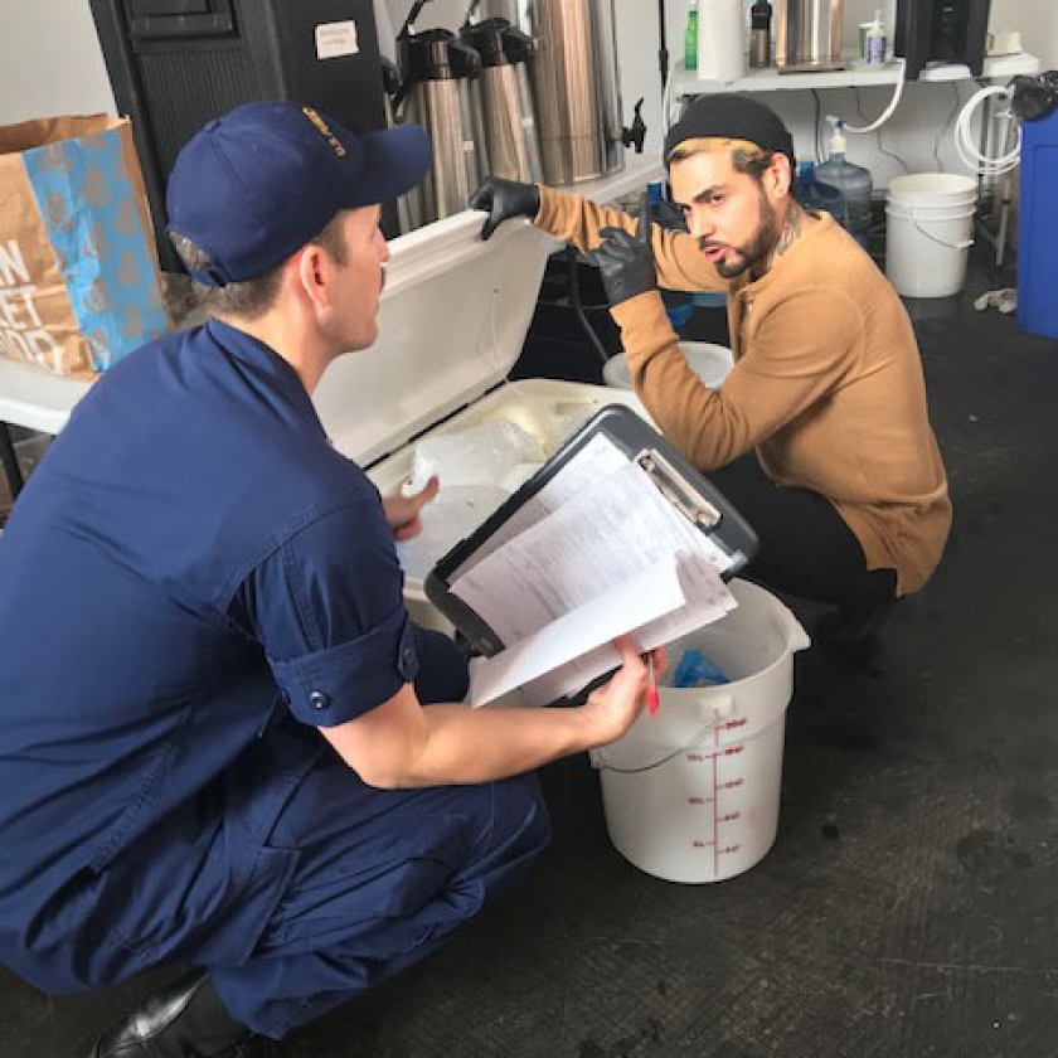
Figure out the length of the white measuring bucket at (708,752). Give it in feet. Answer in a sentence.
It's 1.2 ft long.
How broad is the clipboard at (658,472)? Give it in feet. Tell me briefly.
Roughly 0.8 ft.
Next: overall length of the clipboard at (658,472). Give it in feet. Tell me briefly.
Maybe 1.1 ft.
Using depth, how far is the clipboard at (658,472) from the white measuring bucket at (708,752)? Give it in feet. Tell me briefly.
Close to 1.2 ft.
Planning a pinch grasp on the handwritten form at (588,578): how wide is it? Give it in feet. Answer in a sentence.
I'd put it at 0.7 ft.
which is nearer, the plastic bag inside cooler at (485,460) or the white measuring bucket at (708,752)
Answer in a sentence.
The white measuring bucket is closer to the camera.
